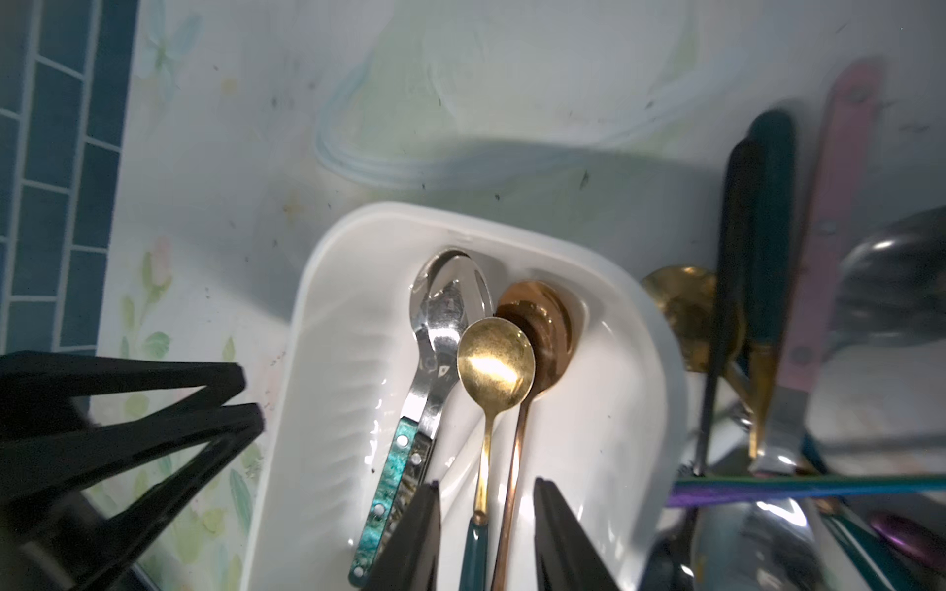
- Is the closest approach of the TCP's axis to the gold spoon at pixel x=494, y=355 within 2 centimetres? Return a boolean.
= True
